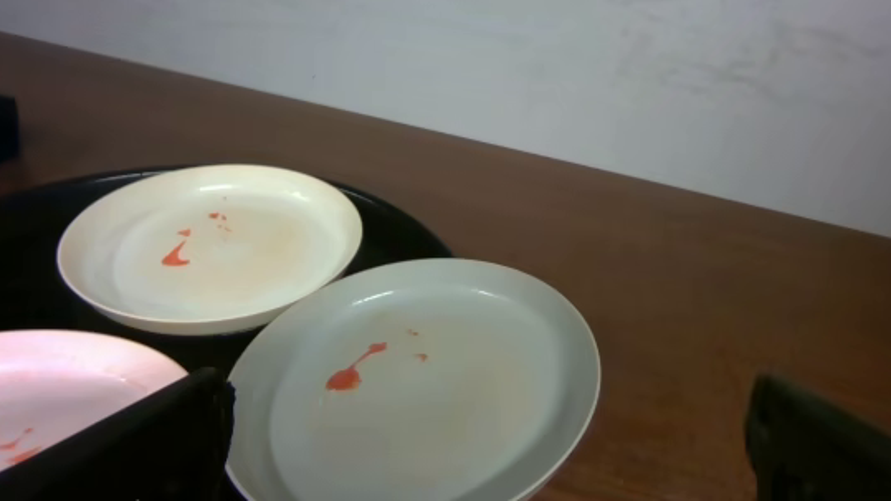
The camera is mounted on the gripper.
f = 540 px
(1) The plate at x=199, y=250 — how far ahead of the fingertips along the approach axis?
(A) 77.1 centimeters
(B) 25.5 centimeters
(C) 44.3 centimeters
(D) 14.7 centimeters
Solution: B
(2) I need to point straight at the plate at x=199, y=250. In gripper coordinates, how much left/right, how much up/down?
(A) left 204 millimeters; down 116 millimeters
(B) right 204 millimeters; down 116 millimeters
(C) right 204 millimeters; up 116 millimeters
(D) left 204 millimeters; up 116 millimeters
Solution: A
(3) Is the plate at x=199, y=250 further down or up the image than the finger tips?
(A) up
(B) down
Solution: A
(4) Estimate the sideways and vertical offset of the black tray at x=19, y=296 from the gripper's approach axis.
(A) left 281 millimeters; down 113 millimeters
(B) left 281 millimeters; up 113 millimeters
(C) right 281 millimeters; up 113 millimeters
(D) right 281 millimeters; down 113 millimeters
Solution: A
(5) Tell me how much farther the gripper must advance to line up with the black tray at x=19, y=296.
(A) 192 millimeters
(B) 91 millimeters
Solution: A
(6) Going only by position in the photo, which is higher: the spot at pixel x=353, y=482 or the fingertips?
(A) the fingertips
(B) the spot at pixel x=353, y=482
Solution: A
